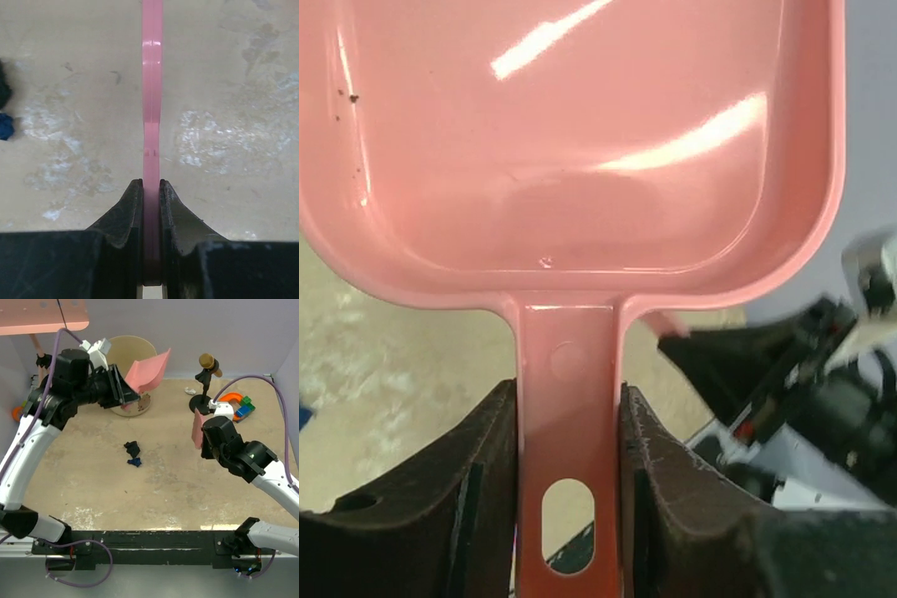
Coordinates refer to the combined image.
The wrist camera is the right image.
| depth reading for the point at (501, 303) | 13 cm |
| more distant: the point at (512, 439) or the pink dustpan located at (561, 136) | the pink dustpan located at (561, 136) |
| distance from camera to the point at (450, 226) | 16 cm |
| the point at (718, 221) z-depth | 16 cm |
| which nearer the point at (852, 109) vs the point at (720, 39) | the point at (720, 39) |
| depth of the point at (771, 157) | 16 cm |
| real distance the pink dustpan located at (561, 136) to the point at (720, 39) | 6 cm |
